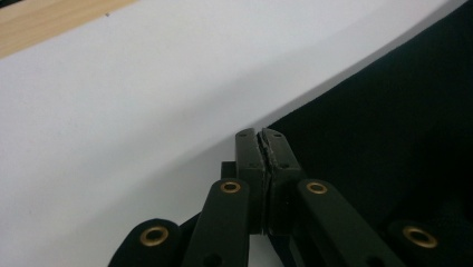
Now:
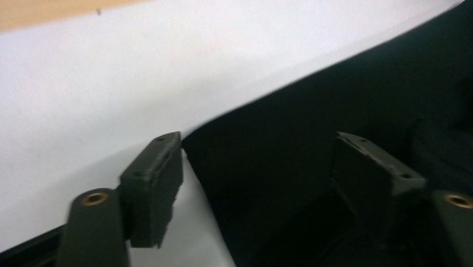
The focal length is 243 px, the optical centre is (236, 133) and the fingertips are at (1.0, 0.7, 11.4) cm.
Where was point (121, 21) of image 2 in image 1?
[126, 19]
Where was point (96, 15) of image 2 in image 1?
[105, 16]
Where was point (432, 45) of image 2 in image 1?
out of view
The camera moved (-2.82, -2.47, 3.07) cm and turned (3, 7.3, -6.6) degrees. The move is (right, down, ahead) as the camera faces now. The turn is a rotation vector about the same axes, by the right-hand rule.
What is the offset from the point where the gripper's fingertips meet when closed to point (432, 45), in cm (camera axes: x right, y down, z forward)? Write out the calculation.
Match in image 1: out of view, so can't triangulate
Depth by eye ≈ 22.5 cm
Right of the camera ≈ 18.3 cm
Down from the camera ≈ -8.3 cm
From the fingertips = (right, down, depth) - fingertips = (18.3, -8.3, 22.5) - (1.0, 0.7, 11.4) = (17.3, -9.0, 11.1) cm
If I closed now, would that point be between the fingertips? no
